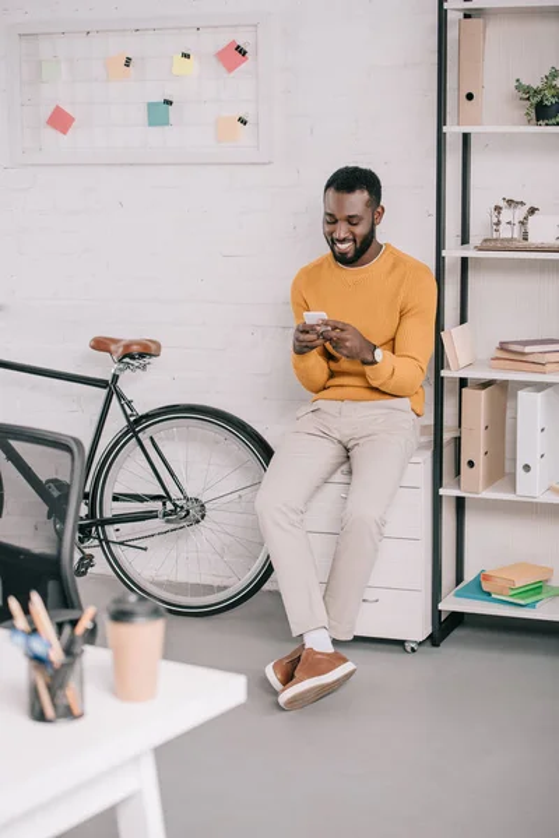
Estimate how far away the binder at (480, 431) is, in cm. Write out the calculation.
Opposite edges: (484, 382), (481, 492)
Real size across the view: about 32.4 cm
Size in pixels = sqrt((484 - 481)^2 + (492 - 382)^2) = 110 px
Focal length: about 1240 px
Distance from the camera = focal length * real size / size in pixels = 1240 * 32.4 / 110 = 365.2 cm
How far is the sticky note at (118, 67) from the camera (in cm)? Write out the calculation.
Opposite edges: (119, 53), (119, 80)
Real size across the view: about 8.9 cm
Size in pixels = 80 - 53 = 27 px
Distance from the camera = focal length * real size / size in pixels = 1240 * 8.9 / 27 = 408.7 cm
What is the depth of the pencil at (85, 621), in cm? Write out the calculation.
Opposite edges: (92, 606), (79, 637)
Real size across the view: about 4.4 cm
Size in pixels = sqrt((92 - 79)^2 + (637 - 606)^2) = 34 px
Distance from the camera = focal length * real size / size in pixels = 1240 * 4.4 / 34 = 160.5 cm
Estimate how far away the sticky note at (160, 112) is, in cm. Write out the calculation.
Opposite edges: (158, 101), (158, 127)
Real size across the view: about 8.6 cm
Size in pixels = 127 - 101 = 26 px
Distance from the camera = focal length * real size / size in pixels = 1240 * 8.6 / 26 = 410.2 cm
